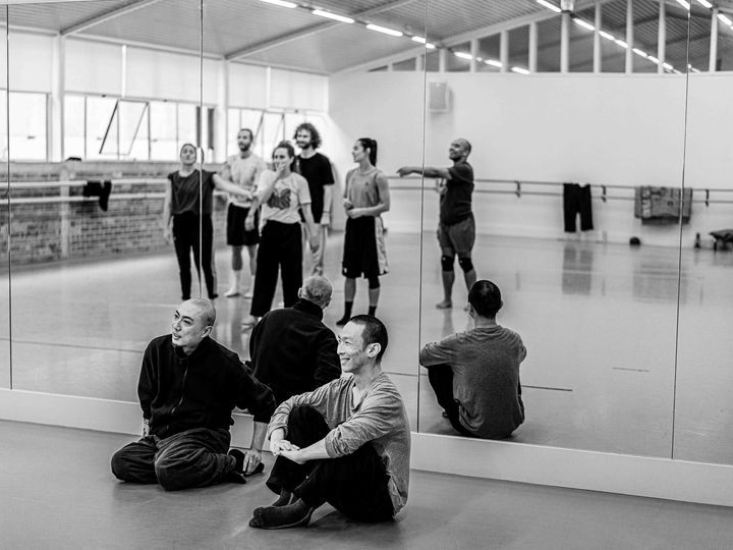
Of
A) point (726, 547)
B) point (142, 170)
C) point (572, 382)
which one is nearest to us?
point (726, 547)

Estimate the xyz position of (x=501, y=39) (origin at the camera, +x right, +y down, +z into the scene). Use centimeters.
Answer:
(65, -114, 517)

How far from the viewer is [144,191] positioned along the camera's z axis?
23.9ft

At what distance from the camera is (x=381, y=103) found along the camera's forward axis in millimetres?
5708

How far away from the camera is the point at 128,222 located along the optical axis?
754 centimetres

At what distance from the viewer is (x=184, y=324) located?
15.4 ft

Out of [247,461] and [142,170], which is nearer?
[247,461]

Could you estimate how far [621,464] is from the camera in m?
4.82

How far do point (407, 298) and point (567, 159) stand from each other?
117 centimetres

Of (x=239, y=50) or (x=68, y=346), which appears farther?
(x=68, y=346)

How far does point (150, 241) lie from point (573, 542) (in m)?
3.92

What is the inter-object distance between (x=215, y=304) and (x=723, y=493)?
3.38 meters

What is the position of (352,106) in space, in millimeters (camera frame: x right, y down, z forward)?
(-74, -905, 5750)

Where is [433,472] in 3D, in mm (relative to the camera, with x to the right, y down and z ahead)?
(318, 939, 5105)

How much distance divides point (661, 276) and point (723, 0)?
4.36ft

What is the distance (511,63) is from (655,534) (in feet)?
7.49

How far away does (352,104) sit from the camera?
5742 mm

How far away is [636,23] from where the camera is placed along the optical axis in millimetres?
5071

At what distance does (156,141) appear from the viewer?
22.3 ft

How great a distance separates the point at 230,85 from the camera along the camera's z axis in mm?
6325

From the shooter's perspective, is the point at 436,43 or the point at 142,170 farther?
the point at 142,170

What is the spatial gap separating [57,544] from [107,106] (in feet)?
13.4

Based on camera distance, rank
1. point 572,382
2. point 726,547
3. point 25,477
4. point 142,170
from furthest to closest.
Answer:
1. point 142,170
2. point 572,382
3. point 25,477
4. point 726,547
